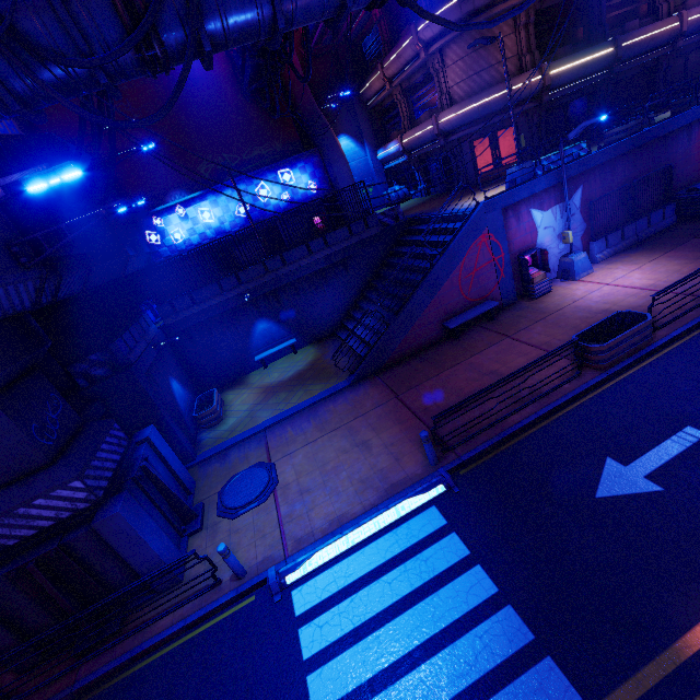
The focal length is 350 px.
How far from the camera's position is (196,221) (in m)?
22.3

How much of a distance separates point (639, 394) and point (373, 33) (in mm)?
29720

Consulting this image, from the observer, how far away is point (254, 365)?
1962cm

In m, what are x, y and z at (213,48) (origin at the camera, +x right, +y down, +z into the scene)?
(-2.71, -6.00, 6.97)

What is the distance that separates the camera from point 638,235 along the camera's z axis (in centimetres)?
1669

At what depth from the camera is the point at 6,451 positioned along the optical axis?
24.8 ft

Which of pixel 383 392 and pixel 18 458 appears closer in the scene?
pixel 18 458

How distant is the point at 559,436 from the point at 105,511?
11.0 metres

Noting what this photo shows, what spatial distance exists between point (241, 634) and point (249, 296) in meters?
13.8

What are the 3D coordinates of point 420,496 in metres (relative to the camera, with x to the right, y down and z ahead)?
(1.74, 3.61, 8.65)

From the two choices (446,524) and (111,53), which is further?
(446,524)

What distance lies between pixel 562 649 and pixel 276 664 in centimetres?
505

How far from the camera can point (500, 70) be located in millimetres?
19234

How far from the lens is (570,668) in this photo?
206 inches

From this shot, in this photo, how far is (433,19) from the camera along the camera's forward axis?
23.9 ft

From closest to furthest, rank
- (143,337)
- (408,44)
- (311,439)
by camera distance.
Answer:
1. (311,439)
2. (143,337)
3. (408,44)

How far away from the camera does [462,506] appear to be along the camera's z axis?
26.8ft

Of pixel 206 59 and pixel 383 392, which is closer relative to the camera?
pixel 206 59

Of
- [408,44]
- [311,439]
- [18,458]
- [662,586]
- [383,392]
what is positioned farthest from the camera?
[408,44]

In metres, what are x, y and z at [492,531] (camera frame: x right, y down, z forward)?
(3.03, 3.84, 7.42)

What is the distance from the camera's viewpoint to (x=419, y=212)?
2088cm

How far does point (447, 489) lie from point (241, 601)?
5490 mm

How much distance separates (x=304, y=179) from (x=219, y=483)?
65.1 feet
